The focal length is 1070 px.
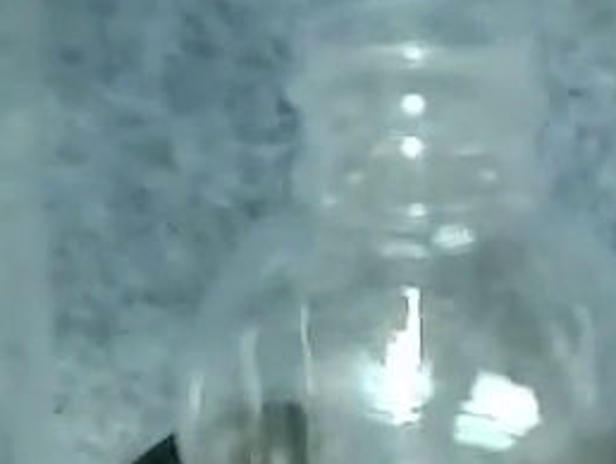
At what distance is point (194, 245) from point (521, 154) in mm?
38

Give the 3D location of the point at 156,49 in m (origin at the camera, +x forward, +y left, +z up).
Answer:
(0.109, 0.015, 0.018)

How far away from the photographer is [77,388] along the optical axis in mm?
131

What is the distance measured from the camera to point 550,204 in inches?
3.97

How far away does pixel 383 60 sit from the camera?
0.10m

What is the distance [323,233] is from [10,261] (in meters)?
0.04

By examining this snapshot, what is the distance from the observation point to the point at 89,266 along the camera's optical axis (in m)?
0.12

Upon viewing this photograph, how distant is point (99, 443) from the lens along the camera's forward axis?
134 mm

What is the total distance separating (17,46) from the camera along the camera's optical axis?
112mm

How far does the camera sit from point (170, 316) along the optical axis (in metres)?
0.12

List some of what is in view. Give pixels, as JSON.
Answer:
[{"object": "clear bottle", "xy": [419, 319]}]

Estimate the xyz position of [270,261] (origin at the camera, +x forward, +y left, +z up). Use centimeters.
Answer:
(11.0, 0.4, -0.3)

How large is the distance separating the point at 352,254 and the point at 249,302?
13 millimetres

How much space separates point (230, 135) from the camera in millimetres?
111
